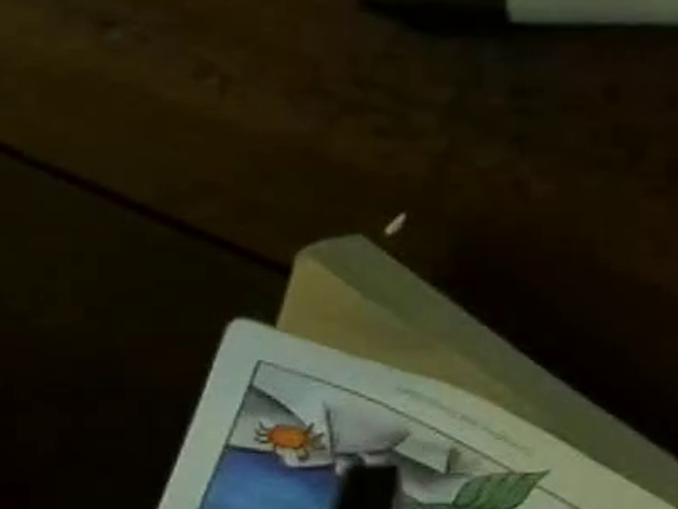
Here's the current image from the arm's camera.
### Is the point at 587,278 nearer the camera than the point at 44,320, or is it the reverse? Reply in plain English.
Weighing the point at 587,278 against the point at 44,320 for camera distance, the nearer is the point at 587,278.

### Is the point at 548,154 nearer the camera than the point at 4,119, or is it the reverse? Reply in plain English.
Weighing the point at 548,154 against the point at 4,119 for camera distance, the nearer is the point at 548,154.

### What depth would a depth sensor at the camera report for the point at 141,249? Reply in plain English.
The point at 141,249 appears at a camera distance of 47.4 cm.

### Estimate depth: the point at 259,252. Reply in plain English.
The point at 259,252 is at a depth of 44.3 cm.

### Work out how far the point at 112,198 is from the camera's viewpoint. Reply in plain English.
The point at 112,198 has a depth from the camera of 48.0 cm.

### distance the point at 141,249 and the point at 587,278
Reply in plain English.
The point at 141,249 and the point at 587,278 sit about 18.0 cm from each other.

